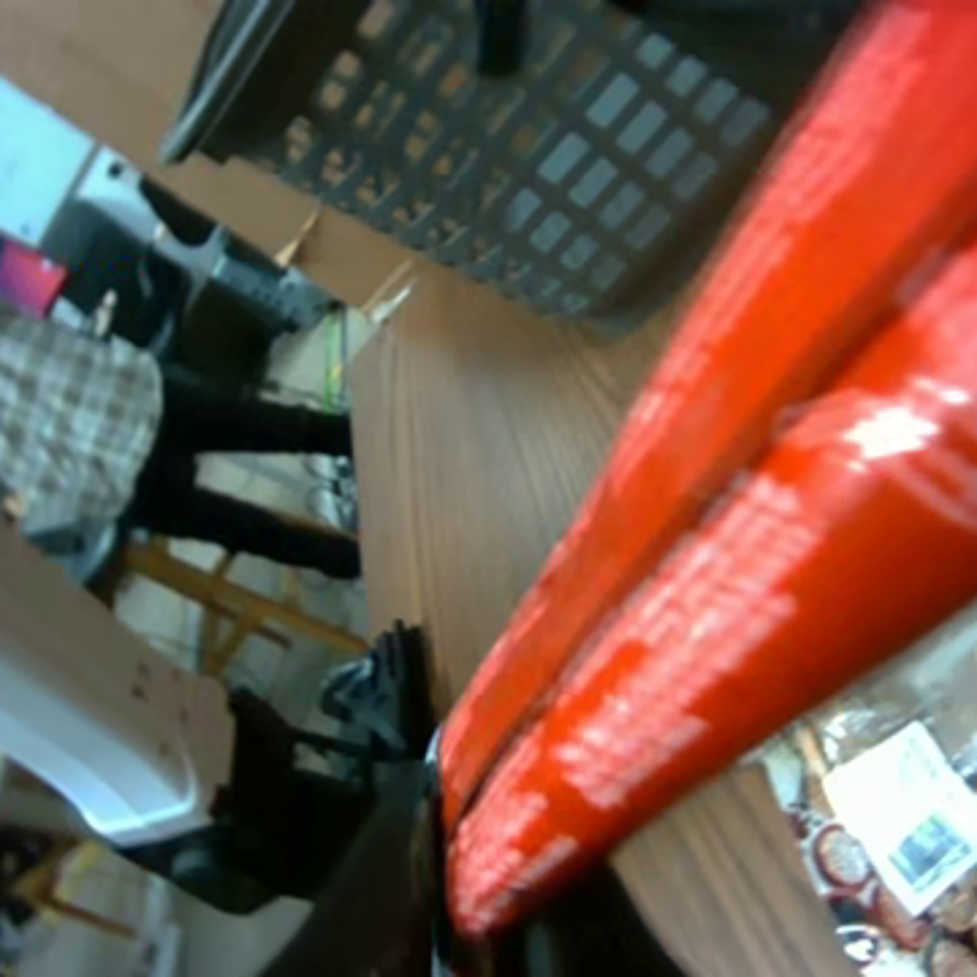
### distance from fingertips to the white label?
Looks like 0.230m.

